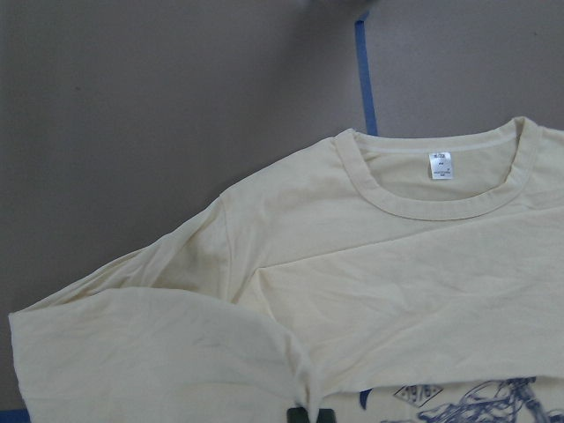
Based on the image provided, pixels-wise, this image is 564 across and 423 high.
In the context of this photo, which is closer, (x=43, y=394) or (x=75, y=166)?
(x=43, y=394)

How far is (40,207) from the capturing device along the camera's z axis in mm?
358

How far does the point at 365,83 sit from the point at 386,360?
10.04 inches

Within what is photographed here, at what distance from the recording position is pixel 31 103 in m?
0.38

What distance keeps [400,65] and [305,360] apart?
321mm

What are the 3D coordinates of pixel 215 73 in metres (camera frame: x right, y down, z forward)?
(-0.065, -0.136, 0.397)

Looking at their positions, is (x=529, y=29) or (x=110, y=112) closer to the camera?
(x=110, y=112)

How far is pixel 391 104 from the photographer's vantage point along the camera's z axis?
0.39 m

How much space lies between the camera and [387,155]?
37.9 cm

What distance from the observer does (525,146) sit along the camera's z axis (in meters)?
0.39

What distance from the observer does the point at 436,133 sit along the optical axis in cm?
38.7

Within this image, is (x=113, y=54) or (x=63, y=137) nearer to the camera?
(x=63, y=137)

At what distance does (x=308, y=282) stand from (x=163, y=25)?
292 millimetres

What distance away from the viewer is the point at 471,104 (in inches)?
15.59

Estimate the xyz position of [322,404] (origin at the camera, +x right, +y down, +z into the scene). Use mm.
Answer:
(31, 149, 320)

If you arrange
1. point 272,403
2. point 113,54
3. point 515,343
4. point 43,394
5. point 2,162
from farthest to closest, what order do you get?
point 113,54 → point 2,162 → point 515,343 → point 43,394 → point 272,403

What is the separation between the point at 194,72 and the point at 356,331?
28.2 centimetres

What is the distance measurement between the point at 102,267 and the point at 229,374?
0.16 metres

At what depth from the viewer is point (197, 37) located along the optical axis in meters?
0.41

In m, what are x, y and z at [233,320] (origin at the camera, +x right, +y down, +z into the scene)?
(-0.029, 0.063, 0.241)

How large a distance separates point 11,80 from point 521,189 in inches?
19.25

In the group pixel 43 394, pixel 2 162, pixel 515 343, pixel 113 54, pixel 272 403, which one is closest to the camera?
pixel 272 403

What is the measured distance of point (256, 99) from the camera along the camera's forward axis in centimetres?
39.1
